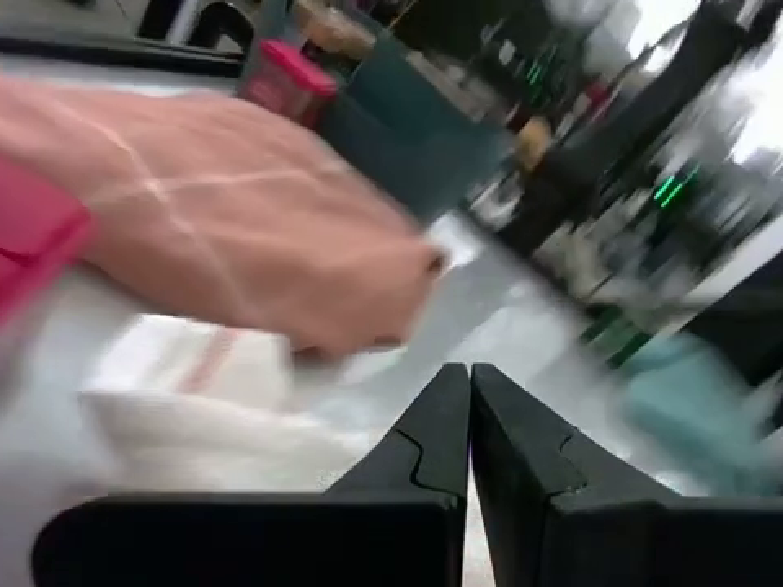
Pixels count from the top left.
the red lid at (310,75) approach-axis distance ahead of gripper:
0.39 m
finger alignment to the red lid at (310,75):
left by 0.11 m, up by 0.08 m
